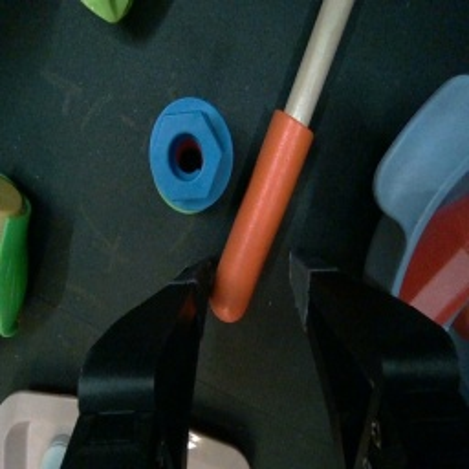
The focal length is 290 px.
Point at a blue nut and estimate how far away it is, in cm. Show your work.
Pixel: (185, 154)
Edge pixels: (151, 155), (231, 155)
Span in the image = 231 - 151 = 80 px
True span ~ 3.3 cm
Distance = focal length * true span / span in the image = 290 * 3.3 / 80 = 12.0 cm
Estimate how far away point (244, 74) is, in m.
0.145
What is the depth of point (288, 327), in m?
0.162
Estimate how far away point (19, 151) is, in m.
0.153
